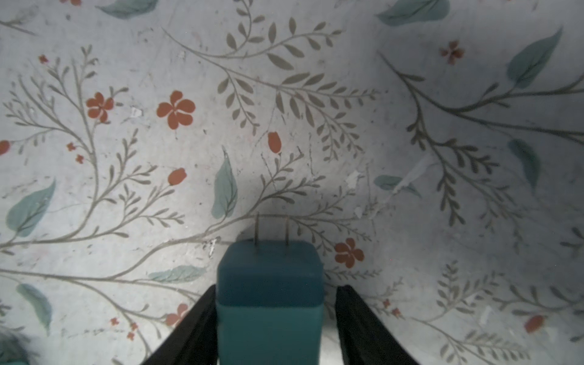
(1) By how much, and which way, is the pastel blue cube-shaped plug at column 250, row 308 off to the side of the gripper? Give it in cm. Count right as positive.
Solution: -1.2
